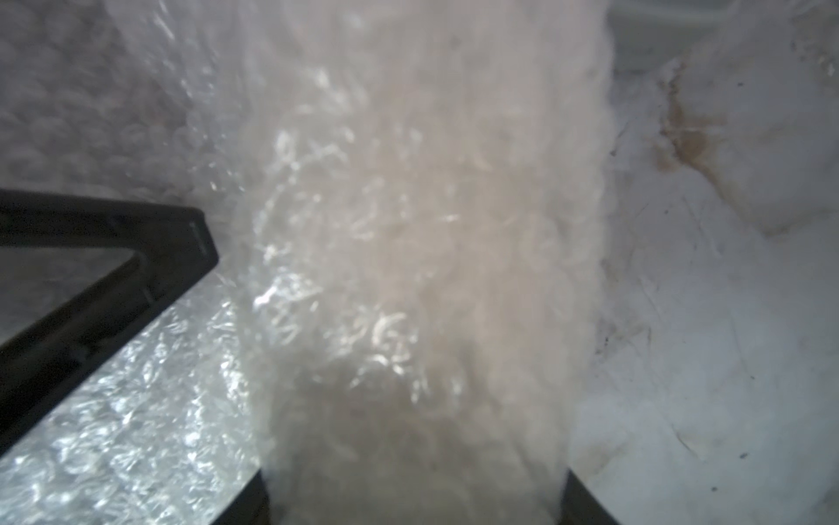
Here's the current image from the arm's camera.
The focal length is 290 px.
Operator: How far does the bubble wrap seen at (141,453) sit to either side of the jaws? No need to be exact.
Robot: 4 inches left
